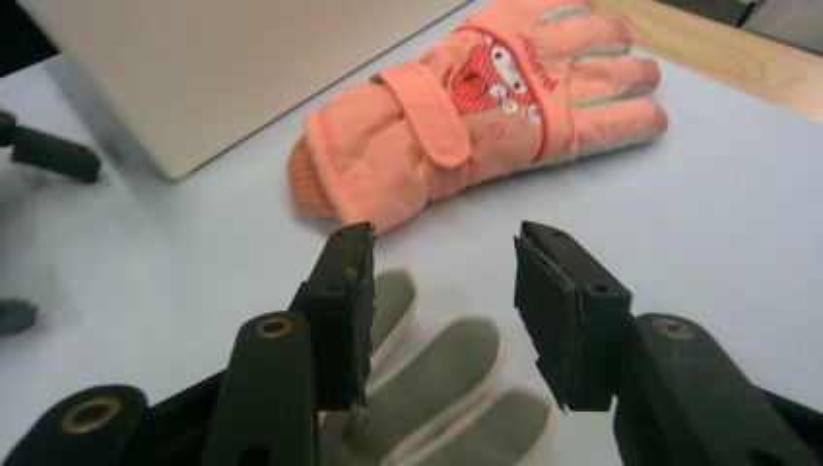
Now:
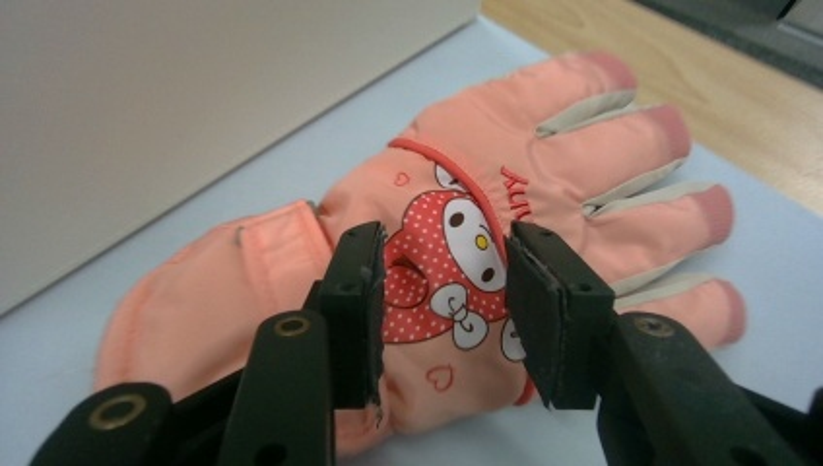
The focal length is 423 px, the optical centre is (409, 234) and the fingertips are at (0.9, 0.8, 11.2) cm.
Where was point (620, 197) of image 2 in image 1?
[589, 56]
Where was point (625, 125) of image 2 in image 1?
[589, 20]
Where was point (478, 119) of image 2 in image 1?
[504, 13]
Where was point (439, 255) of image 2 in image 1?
[490, 72]
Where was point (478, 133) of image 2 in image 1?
[505, 19]
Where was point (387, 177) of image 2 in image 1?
[456, 41]
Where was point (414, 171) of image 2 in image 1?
[471, 37]
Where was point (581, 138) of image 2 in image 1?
[563, 24]
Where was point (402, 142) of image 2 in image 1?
[462, 27]
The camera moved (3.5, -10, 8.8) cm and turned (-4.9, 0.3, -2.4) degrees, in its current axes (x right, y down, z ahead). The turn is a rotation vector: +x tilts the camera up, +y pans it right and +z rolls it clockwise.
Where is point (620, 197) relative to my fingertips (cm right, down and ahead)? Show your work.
In image 1: (589, 56)
Lens distortion: small
Corrected for the turn = (589, 56) rotated by (4.9, -0.3, 2.4) degrees = (602, 20)
Parallax in y = 20 - 197 = -177 px
Pixels from centre = 20 - 234 = -214 px
Depth = (focal length * move down - pixels from centre * move ahead) / parallax = (423 * (-10) - (-214) * 8.8) / (-177) = (-4230 - (-1883.2)) / (-177) = -2346.8 / (-177) = 13.3 cm
Right of the camera = (x - centre x) * depth / focal length = (620 - 409) * 13.3 / 423 = 6.6 cm
Down from the camera = (y - centre y) * depth / focal length = (197 - 234) * 13.3 / 423 = -1.2 cm
Offset = (right, down, depth) - fingertips = (6.6, -1.2, 13.3) - (0.9, 0.8, 11.2) = (5.7, -2.0, 2.1) cm
Would the fingertips close on that exact spot? no
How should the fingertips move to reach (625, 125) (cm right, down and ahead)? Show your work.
In image 1: (589, 20)
Lens distortion: small
Corrected for the turn = (589, 20) rotated by (4.9, -0.3, 2.4) degrees = (605, -19)
Parallax in y = -19 - 125 = -144 px
Pixels from centre = -19 - 234 = -253 px
Depth = (focal length * move down - pixels from centre * move ahead) / parallax = (423 * (-10) - (-253) * 8.8) / (-144) = (-4230 - (-2226.4)) / (-144) = -2003.6 / (-144) = 13.9 cm
Right of the camera = (x - centre x) * depth / focal length = (625 - 409) * 13.9 / 423 = 7.1 cm
Down from the camera = (y - centre y) * depth / focal length = (125 - 234) * 13.9 / 423 = -3.6 cm
Offset = (right, down, depth) - fingertips = (7.1, -3.6, 13.9) - (0.9, 0.8, 11.2) = (6.2, -4.4, 2.7) cm
Would the fingertips close on that exact spot? no
